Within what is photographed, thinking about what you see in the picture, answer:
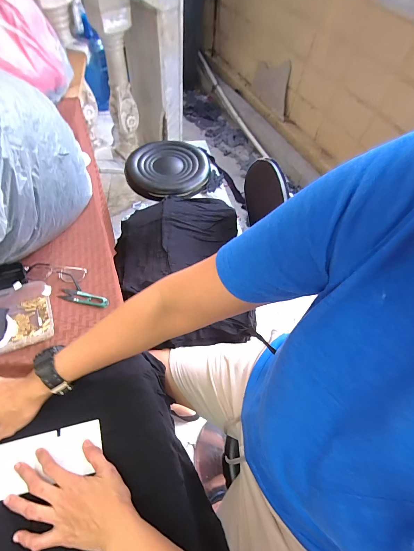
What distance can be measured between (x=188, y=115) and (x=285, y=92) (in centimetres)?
67.6

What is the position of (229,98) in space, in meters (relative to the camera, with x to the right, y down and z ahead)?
(0.138, -1.249, 2.249)

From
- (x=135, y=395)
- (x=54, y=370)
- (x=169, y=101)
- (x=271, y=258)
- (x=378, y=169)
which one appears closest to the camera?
(x=378, y=169)

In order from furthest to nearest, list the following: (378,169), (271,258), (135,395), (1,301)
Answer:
1. (1,301)
2. (135,395)
3. (271,258)
4. (378,169)

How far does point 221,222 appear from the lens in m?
0.763

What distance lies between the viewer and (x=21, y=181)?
441mm

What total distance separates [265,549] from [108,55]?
5.218 feet

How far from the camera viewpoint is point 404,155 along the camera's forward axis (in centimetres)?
20.2

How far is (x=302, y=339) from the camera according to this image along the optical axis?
0.914 feet

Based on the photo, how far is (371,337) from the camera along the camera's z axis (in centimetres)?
23.6

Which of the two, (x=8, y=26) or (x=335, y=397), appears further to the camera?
(x=8, y=26)

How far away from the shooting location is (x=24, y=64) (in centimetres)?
72.7

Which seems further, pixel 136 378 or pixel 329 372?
pixel 136 378

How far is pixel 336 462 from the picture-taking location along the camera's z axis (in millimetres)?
255

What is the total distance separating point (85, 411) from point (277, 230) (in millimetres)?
374

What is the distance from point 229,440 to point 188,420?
0.458m

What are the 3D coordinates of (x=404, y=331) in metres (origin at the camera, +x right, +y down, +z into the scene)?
(0.148, 0.047, 0.210)

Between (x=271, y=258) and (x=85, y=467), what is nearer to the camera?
(x=271, y=258)

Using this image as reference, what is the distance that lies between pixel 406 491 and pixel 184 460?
0.380 meters

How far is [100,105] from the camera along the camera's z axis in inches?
84.79

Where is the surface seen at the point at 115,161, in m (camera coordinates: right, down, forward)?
(-0.491, -0.560, 1.465)

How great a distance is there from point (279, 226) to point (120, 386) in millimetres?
342

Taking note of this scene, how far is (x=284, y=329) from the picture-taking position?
572mm
